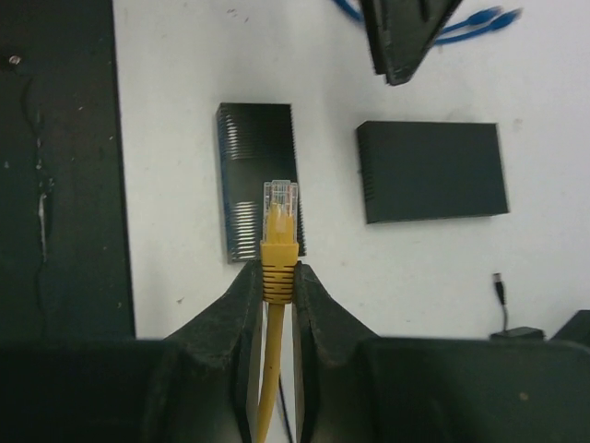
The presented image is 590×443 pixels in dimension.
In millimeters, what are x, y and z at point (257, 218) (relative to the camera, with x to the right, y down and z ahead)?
(-32, -3, 343)

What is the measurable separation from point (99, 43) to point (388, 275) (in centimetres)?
34.5

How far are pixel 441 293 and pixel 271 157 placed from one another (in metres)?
0.228

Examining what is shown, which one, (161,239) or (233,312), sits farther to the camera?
(161,239)

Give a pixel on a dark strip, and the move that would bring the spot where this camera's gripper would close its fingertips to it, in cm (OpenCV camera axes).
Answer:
(27, 166), offset (-21.0, -6.2, 16.6)

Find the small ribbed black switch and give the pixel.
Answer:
[259,180]

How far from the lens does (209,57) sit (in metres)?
0.374

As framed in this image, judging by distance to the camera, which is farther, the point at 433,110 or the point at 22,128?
the point at 433,110

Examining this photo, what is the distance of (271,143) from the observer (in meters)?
0.355

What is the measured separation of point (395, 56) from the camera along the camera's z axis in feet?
0.725

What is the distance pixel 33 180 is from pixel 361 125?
0.296m

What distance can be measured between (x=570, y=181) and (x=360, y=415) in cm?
56.9

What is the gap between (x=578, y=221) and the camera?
49.2 centimetres

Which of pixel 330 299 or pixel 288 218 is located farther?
pixel 288 218

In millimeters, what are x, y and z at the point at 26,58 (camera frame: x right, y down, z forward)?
(-224, -135, 324)

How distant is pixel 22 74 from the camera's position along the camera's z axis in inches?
12.66

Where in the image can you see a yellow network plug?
(279,231)

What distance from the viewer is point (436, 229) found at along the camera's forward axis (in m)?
0.428

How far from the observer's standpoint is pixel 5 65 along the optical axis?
0.318 metres

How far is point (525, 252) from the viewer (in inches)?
18.16
